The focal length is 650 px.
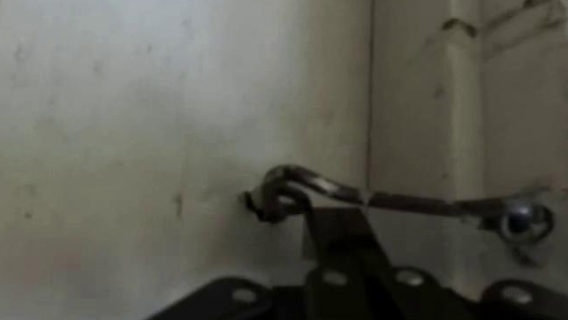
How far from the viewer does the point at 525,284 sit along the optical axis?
0.414ft

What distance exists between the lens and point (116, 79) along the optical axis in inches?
6.07

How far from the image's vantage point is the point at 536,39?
172 millimetres

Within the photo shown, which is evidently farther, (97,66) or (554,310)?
(97,66)

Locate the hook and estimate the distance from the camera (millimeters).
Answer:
(412, 204), 157 millimeters

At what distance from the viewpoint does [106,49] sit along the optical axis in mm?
155

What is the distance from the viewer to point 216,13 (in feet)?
0.583

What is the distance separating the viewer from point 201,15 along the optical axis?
17.4cm

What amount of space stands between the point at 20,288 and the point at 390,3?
141 mm

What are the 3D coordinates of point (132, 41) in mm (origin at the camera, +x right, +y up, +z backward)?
(-38, 30, -159)

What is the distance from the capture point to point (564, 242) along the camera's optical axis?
0.153 meters

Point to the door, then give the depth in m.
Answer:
(138, 80), 0.158 m

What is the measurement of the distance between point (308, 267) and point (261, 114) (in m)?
0.044

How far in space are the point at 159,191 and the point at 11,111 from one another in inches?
1.52

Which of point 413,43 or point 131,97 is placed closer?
point 131,97

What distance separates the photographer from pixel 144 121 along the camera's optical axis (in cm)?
15.6

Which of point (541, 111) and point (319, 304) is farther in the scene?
point (541, 111)

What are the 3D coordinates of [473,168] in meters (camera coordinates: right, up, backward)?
(0.048, -0.002, -0.173)

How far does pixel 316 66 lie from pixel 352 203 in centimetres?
5.4
